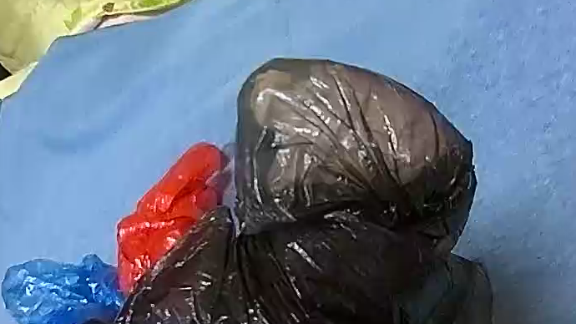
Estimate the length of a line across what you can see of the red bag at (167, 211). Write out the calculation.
Physical size ≈ 8.7 cm
Opposite edges: (117, 262), (223, 156)
Size in the image = √((223 − 117)² + (262 − 156)²) = 150 px
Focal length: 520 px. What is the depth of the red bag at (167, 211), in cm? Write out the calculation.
Depth = focal length × physical size / size in the image = 520 × 8.7 / 150 = 30.2 cm
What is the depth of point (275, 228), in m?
0.106
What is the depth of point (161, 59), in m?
0.546
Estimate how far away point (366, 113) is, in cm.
10.4
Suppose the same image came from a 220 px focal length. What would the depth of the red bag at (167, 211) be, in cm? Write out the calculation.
Depth = focal length × physical size / size in the image = 220 × 8.7 / 150 = 12.8 cm
